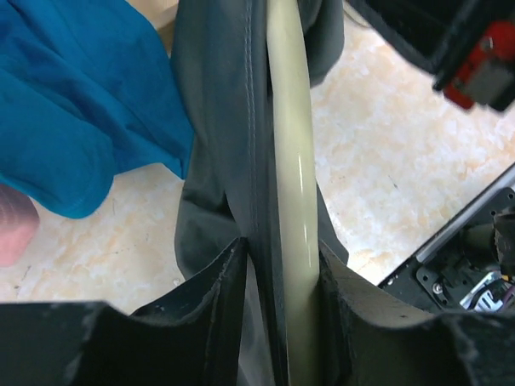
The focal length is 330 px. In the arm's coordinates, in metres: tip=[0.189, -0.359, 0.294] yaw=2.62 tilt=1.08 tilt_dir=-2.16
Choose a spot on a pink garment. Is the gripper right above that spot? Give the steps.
Pink garment: at (20, 220)
Spot straight below the gripper: (278, 247)
Offset right in the picture ≈ -0.161 m
Offset up in the picture ≈ 0.021 m
Picture right, in the arm's axes = (cos(yaw), sin(yaw)) = (cos(2.62), sin(2.62)) = (-0.867, 0.498)
Picture up, in the arm's axes = (-sin(yaw), cos(yaw)) = (-0.498, -0.867)
Move = offset right · picture right + offset up · picture up = -0.161 · (-0.867, 0.498) + 0.021 · (-0.498, -0.867) = (0.129, -0.098) m
New position = tip + move = (0.189, -0.359) + (0.129, -0.098) = (0.318, -0.457) m
Distance to move = √(0.129² + (-0.098)²) = 0.162 m
Lined up (within 0.02 m)? 0.162 ≥ 0.02, so no
